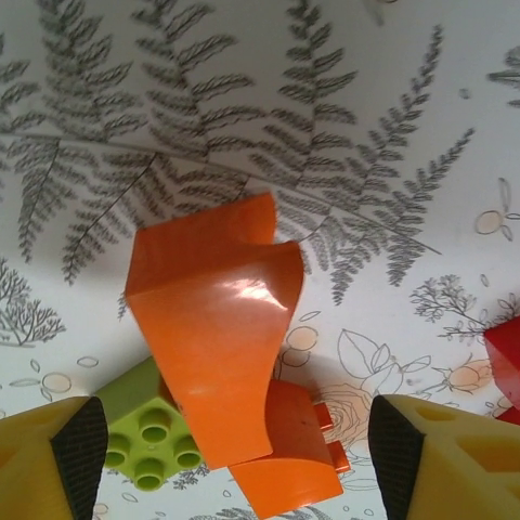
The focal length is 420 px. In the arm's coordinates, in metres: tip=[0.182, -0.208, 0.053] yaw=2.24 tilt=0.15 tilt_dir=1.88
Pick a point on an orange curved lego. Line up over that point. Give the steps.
Orange curved lego: at (209, 325)
Where the gripper would land: (231, 384)
Offset right in the image ≈ -0.004 m
Offset up in the image ≈ 0.019 m
Image right, in the arm's axes = (cos(yaw), sin(yaw)) = (cos(2.24), sin(2.24)) = (-0.620, 0.784)
Image up, in the arm's axes = (-sin(yaw), cos(yaw)) = (-0.784, -0.620)
Move = offset right * image right + offset up * image up = -0.004 * (-0.620, 0.784) + 0.019 * (-0.784, -0.620) = (-0.012, -0.015) m
New position = tip + move = (0.182, -0.208) + (-0.012, -0.015) = (0.170, -0.223) m
Distance to move = sqrt((-0.012)^2 + (-0.015)^2) = 0.019 m
Lined up already (within 0.02 m)? 0.019 < 0.02, so yes
